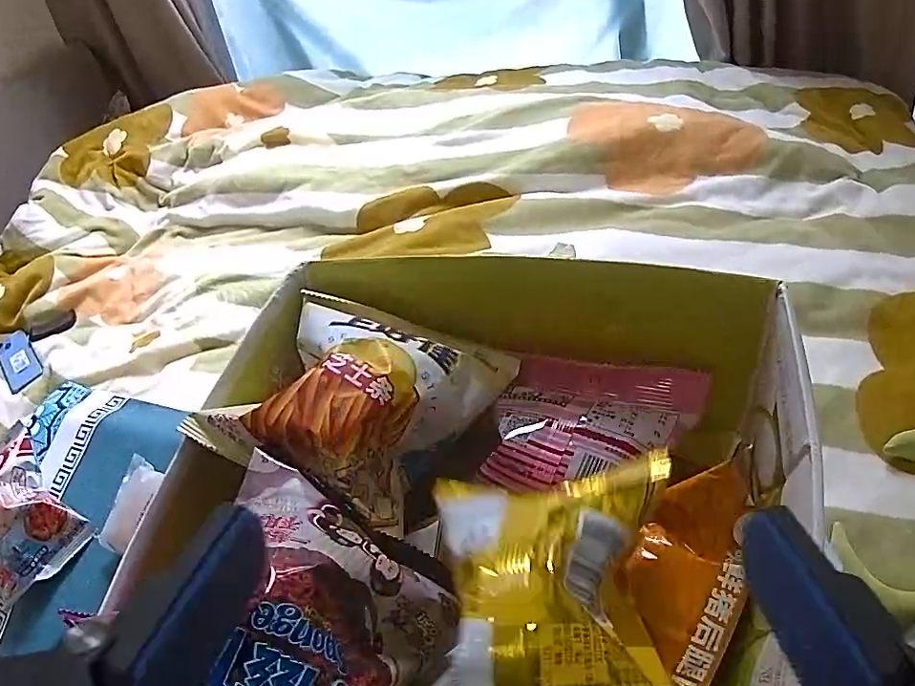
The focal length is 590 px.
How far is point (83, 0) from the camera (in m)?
1.058
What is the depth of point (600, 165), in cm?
78.9
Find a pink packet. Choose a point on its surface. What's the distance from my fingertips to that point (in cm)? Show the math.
Where the fingertips would meet: pixel (507, 509), depth ≈ 12.9 cm
Pink packet: pixel (569, 418), depth ≈ 26.4 cm
Forward = object depth − fingertip depth = 26.4 − 12.9 = 13.5 cm
Right of the fingertips ≈ 2.9 cm
Down from the fingertips ≈ -0.5 cm
Total distance = √(forward² + right² + down²) = √(13.5² + 2.9² + (-0.5)²) = 13.8 cm
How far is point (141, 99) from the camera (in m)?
1.329
